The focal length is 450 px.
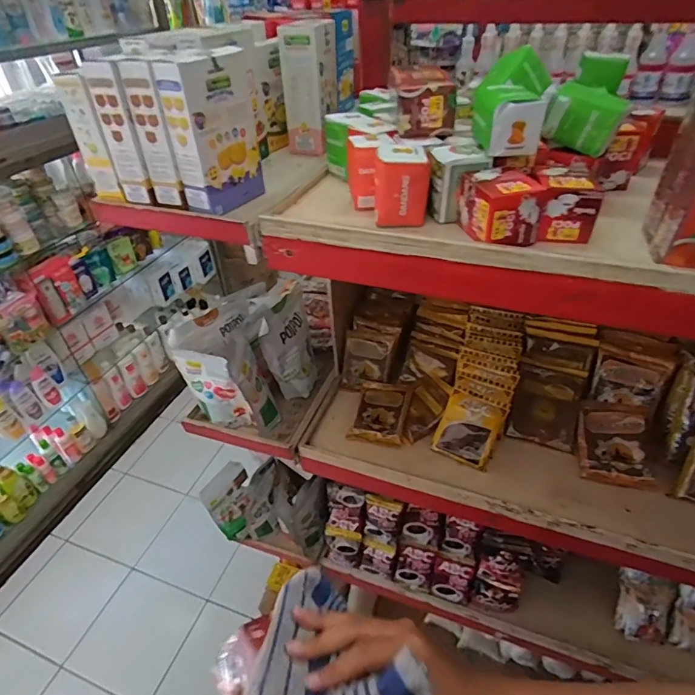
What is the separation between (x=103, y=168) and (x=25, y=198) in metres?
1.279

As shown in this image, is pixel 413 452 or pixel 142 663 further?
pixel 142 663

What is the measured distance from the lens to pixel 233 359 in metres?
0.720

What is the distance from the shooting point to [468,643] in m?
1.241

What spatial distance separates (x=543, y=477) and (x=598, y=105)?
1.705 feet

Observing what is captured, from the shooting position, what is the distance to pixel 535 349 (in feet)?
2.635

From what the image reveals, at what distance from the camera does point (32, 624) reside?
56.12 inches

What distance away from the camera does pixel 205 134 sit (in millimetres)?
492

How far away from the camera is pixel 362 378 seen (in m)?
0.867

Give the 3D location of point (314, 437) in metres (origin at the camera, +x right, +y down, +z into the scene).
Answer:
(-0.058, 0.157, 0.788)

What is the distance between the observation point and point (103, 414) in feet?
6.121

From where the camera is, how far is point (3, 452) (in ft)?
4.950

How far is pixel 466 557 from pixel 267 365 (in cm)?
55.7

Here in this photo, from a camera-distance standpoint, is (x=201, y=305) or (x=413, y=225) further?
(x=201, y=305)

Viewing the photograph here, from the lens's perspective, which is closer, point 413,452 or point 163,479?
point 413,452

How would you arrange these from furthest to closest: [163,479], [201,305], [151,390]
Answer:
[201,305], [151,390], [163,479]

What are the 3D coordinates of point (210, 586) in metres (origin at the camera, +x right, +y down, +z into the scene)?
(-0.457, 0.796, 1.507)

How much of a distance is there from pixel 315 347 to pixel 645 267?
0.644 metres

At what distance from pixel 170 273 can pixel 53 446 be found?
90.0 cm

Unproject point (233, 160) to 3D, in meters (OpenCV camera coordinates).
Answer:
(-0.135, -0.221, 0.536)

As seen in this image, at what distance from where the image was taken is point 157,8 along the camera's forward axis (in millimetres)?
1709

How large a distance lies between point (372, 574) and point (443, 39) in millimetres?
1823

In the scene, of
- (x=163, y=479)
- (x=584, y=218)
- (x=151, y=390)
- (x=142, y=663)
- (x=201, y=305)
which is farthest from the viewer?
(x=201, y=305)
